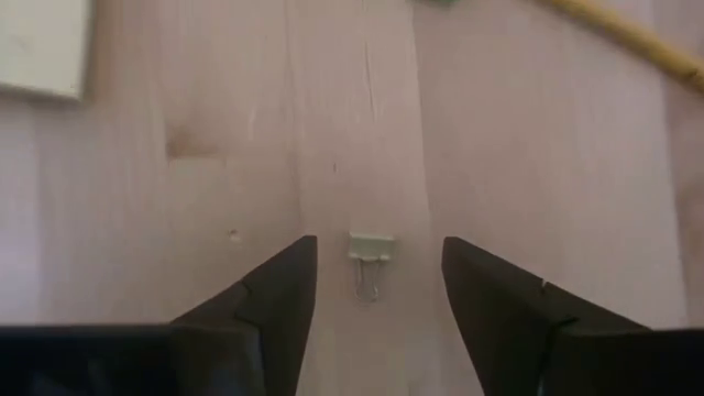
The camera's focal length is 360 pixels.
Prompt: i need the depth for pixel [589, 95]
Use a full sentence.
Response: In camera coordinates, pixel [589, 95] has a depth of 130 mm.

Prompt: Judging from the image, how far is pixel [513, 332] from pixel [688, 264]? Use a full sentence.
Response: Pixel [688, 264] lies at a distance from pixel [513, 332] of about 111 mm.

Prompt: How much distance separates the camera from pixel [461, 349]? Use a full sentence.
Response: The range from the camera to pixel [461, 349] is 126 mm.

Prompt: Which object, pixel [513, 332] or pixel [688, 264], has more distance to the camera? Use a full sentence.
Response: When pixel [513, 332] and pixel [688, 264] are compared by camera distance, the farther is pixel [688, 264].

